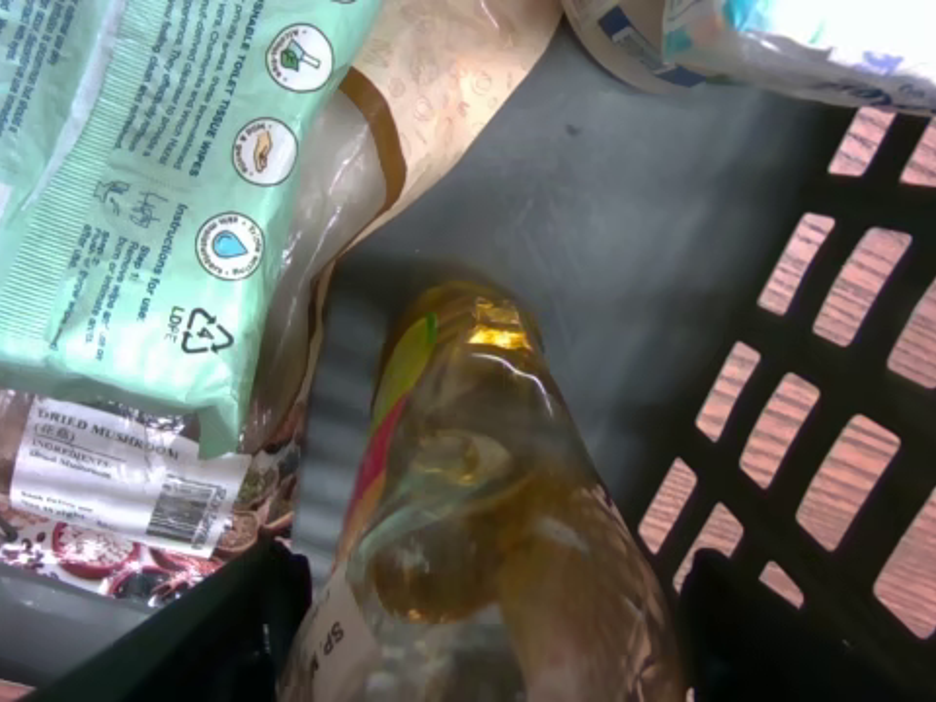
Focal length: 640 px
1. Can you estimate how wide the printed barcode at (190, 500) actually is, in mm? Roughly is fine. Digits only.
13
2. Which object lies further away from the lens, the printed barcode at (190, 500) or the mint-green packet?
printed barcode
